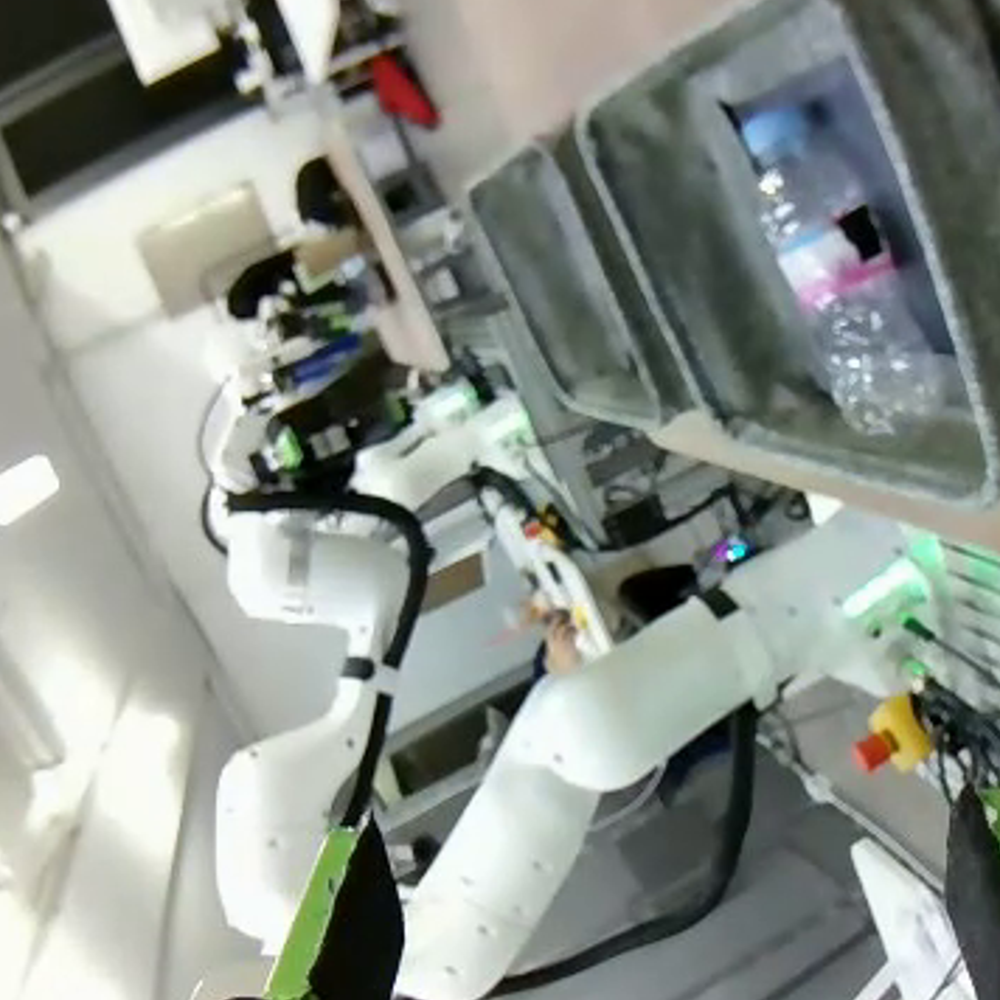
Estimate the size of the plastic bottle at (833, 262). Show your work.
Real size ≈ 17.3 cm
Edge pixels: (766, 113), (906, 426)
Size in pixels = sqrt((906 - 766)^2 + (426 - 113)^2) = 343 px
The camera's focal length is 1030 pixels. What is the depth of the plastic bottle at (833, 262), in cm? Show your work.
Distance from the camera = focal length * real size / size in pixels = 1030 * 17.3 / 343 = 52.0 cm
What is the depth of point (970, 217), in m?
0.34
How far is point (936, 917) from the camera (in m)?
1.04
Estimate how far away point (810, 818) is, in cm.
441.6
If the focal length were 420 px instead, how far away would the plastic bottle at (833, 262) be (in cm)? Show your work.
Distance from the camera = focal length * real size / size in pixels = 420 * 17.3 / 343 = 21.2 cm
